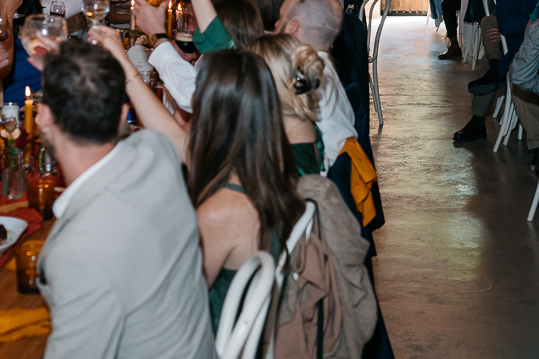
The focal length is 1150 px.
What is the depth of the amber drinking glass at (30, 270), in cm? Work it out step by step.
Edge pixels: (30, 239), (25, 293)
True size ≈ 12.7 cm
Size in pixels = √((30 − 25)² + (293 − 239)²) = 54 px
Distance = focal length × true size ÷ size in pixels = 1150 × 12.7 ÷ 54 = 270.5 cm
